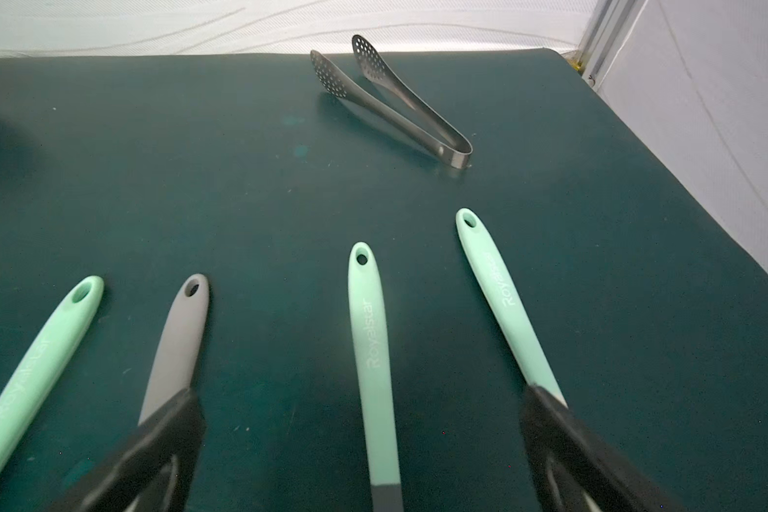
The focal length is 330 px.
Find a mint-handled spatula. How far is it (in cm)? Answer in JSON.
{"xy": [54, 344], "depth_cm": 16.4}
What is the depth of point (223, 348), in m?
0.175
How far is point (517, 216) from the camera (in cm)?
23.9
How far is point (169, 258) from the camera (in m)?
0.210
